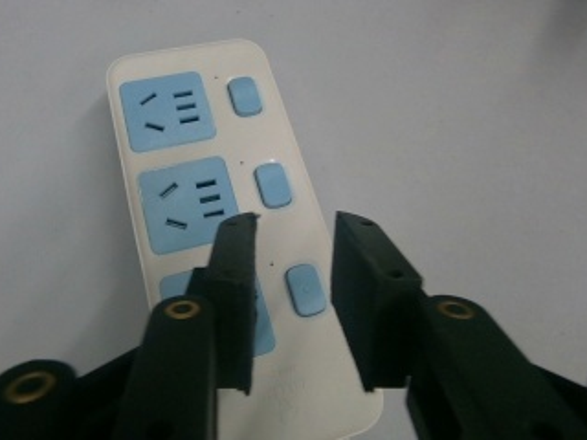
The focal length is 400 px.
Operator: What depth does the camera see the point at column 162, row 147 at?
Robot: 15.6 centimetres
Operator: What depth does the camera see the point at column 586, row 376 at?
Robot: 18.8 centimetres
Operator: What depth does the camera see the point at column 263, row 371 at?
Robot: 13.7 centimetres
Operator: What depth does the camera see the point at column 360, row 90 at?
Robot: 21.8 centimetres
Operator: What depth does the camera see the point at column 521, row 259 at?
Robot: 20.1 centimetres
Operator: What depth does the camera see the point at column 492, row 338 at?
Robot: 6.6 centimetres
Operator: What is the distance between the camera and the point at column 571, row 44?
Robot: 25.4 centimetres
